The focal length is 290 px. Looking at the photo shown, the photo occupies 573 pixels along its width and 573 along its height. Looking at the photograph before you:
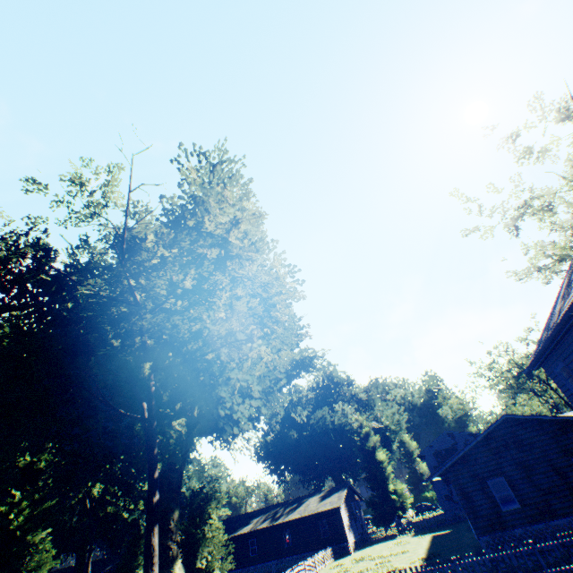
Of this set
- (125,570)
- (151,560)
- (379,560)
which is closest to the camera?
(151,560)

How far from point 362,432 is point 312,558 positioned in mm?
20780

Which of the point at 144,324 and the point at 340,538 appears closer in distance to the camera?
the point at 144,324

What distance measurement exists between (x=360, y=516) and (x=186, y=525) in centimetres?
2978

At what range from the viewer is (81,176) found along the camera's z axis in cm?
1203

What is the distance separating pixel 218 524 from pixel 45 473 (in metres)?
18.5

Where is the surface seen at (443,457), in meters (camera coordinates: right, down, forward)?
(25.37, 27.53, 46.25)

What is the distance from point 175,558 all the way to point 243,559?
20547mm

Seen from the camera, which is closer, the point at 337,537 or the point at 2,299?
the point at 2,299

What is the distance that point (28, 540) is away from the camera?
36.4 meters

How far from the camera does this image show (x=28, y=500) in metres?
37.5

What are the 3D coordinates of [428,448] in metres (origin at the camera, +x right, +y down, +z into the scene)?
(23.62, 26.90, 47.69)

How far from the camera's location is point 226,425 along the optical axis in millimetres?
19875

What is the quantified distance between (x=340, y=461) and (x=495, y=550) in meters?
42.1

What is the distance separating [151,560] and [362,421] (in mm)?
42357

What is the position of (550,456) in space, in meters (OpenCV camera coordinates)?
(16.54, 10.64, 17.97)

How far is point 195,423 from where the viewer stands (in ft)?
71.3

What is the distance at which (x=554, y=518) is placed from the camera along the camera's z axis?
1662 cm

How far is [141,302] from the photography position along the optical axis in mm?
13805

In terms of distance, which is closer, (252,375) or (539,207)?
(252,375)

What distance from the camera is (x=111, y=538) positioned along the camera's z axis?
4644 centimetres

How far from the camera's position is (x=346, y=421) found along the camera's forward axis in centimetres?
5284

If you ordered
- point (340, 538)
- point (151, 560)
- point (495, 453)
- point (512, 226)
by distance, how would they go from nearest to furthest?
point (151, 560), point (495, 453), point (512, 226), point (340, 538)
